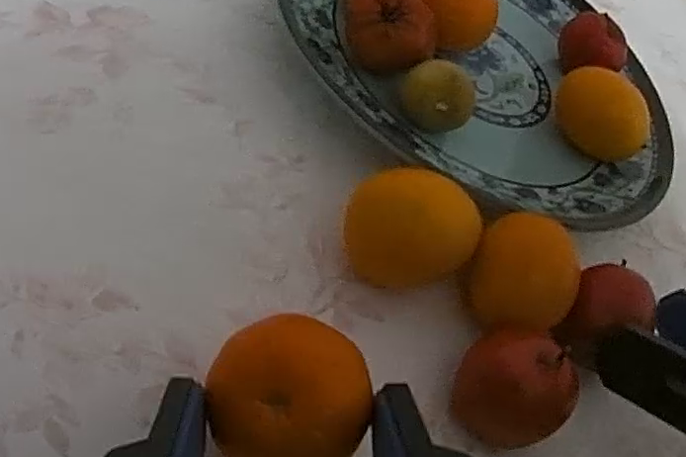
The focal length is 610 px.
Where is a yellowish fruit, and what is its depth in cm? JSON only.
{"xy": [409, 228], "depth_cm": 14.6}
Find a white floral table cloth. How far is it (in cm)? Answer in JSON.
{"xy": [3, 139], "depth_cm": 15.9}
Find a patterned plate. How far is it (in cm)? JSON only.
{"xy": [508, 152], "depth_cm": 20.1}
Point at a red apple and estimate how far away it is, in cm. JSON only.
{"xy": [514, 389], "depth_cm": 12.9}
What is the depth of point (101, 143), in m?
0.17
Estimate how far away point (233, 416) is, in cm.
11.3
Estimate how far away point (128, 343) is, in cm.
13.9
